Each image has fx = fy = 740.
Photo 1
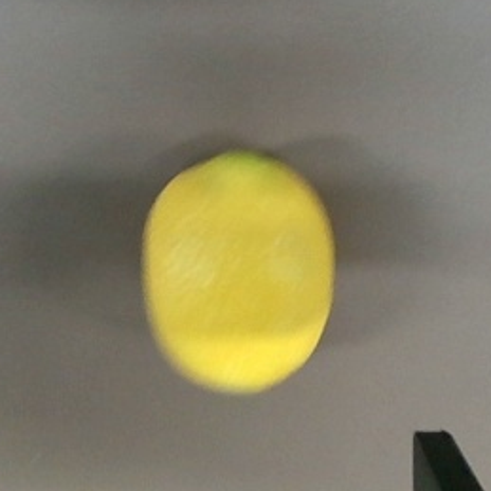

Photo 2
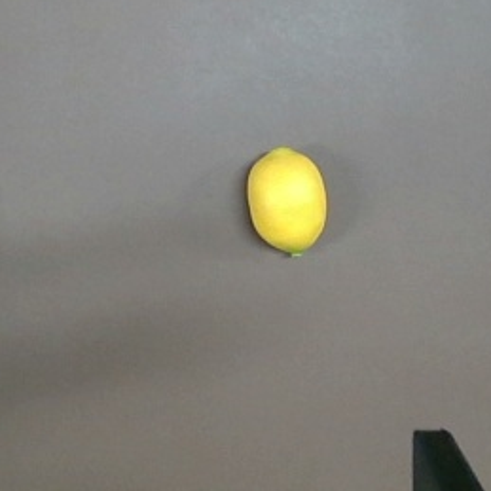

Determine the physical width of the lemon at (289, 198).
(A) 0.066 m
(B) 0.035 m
(A) 0.066 m
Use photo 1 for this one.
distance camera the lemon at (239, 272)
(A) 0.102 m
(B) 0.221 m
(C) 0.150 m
(B) 0.221 m
